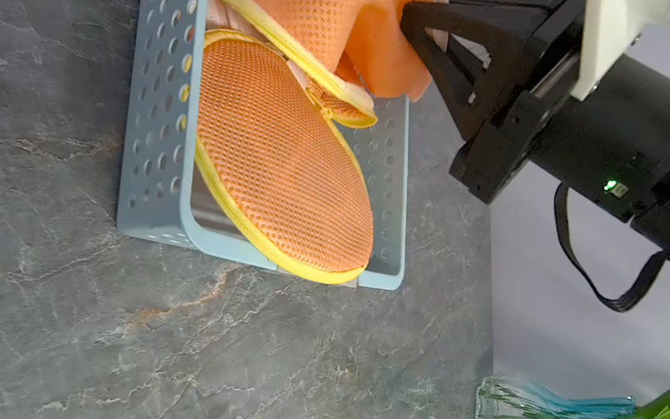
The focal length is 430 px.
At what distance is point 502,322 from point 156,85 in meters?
0.704

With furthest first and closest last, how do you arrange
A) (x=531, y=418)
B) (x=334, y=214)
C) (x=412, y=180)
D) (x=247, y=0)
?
(x=531, y=418), (x=412, y=180), (x=334, y=214), (x=247, y=0)

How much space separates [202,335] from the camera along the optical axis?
0.941ft

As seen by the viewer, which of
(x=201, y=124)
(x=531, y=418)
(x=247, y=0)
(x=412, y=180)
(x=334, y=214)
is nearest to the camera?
(x=201, y=124)

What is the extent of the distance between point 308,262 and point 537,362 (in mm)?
642

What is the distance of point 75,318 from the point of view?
22.1 centimetres

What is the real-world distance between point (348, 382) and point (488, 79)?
297 millimetres

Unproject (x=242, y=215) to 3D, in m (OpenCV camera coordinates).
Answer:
(-0.047, 0.004, 0.213)

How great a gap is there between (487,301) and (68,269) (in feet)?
2.212

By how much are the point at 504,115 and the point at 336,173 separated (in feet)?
0.349

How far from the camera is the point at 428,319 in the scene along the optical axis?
0.571 m

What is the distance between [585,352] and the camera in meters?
0.708

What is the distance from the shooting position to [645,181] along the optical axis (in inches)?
7.71

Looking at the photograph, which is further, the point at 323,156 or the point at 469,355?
the point at 469,355

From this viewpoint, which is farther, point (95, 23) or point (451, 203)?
point (451, 203)

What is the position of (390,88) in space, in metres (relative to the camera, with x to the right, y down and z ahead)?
(0.034, -0.071, 0.297)

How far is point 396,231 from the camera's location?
35.9cm

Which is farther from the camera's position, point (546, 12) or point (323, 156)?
point (323, 156)

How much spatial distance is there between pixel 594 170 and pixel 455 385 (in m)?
0.485

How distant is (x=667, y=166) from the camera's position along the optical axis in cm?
19.1

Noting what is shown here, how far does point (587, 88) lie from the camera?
18.7 cm

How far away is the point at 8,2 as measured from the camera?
218mm

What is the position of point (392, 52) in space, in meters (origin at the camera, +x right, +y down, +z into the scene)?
(0.033, -0.086, 0.278)
